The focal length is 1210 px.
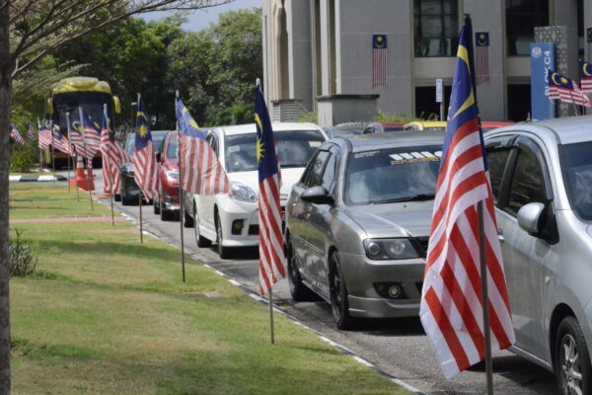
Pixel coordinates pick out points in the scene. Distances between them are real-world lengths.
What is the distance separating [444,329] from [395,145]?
6138mm

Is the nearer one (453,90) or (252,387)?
(453,90)

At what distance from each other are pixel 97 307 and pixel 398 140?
3528mm

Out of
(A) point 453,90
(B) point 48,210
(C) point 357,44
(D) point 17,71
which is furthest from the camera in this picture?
(C) point 357,44

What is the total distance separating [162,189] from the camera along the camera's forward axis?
2556 cm

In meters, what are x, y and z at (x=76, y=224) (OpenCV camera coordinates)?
(-4.32, 0.53, 23.78)

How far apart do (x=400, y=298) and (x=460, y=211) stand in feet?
14.8

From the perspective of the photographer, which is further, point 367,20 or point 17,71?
point 367,20

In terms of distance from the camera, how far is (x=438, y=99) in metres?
32.4

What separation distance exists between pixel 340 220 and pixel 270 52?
55298mm

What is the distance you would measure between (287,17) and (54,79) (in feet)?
104

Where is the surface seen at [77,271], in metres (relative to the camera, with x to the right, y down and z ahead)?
(-2.59, 0.87, 14.34)

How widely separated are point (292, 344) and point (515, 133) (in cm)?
254

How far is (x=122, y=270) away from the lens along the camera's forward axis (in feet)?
48.6

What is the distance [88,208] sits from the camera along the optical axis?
1187 inches

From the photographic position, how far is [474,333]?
6.10m

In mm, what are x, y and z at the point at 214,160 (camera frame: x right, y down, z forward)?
(-1000, -455, 14844)

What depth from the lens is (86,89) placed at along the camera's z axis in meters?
54.8

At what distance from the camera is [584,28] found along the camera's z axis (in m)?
47.6

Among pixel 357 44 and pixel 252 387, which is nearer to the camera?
pixel 252 387

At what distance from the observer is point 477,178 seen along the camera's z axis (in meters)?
5.87

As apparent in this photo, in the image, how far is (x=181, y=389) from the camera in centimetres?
752

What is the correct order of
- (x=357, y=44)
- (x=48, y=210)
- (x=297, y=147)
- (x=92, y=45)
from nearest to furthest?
(x=297, y=147) → (x=48, y=210) → (x=357, y=44) → (x=92, y=45)
